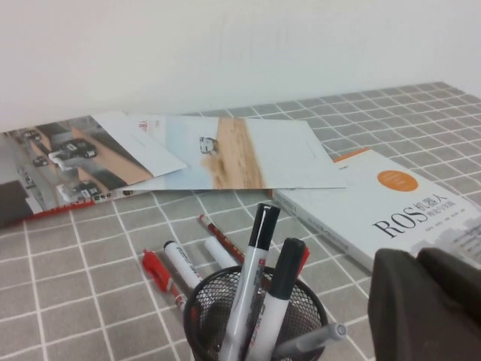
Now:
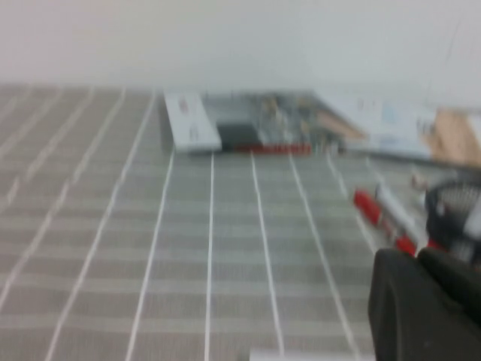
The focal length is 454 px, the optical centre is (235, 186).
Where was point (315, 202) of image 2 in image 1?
[101, 275]
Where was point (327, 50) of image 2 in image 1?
[97, 68]
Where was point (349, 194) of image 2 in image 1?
[138, 252]
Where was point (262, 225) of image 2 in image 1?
[40, 329]
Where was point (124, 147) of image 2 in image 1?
out of view
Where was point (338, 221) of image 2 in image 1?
[127, 295]
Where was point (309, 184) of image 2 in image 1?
[94, 250]
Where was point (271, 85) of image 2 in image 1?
[43, 113]
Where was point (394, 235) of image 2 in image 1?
[184, 302]
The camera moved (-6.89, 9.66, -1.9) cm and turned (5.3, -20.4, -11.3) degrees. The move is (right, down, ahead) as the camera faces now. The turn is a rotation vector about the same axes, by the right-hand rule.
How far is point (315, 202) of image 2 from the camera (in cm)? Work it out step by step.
Same point in image 1: (101, 275)
Lens distortion: small
Without the rotation = (101, 275) rotated by (-5.3, 20.4, 11.3) degrees = (246, 303)
Disparity in y = 303 − 202 = 101 px
Pixels from centre = 303 − 186 = 117 px
Depth = (focal length × move down − pixels from centre × move ahead) ÷ disparity = (454 × 9.66 − 117 × (-1.9)) ÷ 101 = (4385.64 − (-222.3)) ÷ 101 = 4607.94 ÷ 101 = 45.6 cm
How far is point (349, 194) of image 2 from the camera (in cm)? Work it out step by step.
Same point in image 1: (138, 252)
Lens distortion: small
Without the rotation = (138, 252) rotated by (-5.3, 20.4, 11.3) degrees = (285, 290)
Disparity in y = 290 − 194 = 96 px
Pixels from centre = 290 − 186 = 104 px
Depth = (focal length × move down − pixels from centre × move ahead) ÷ disparity = (454 × 9.66 − 104 × (-1.9)) ÷ 96 = (4385.64 − (-197.6)) ÷ 96 = 4583.24 ÷ 96 = 47.7 cm
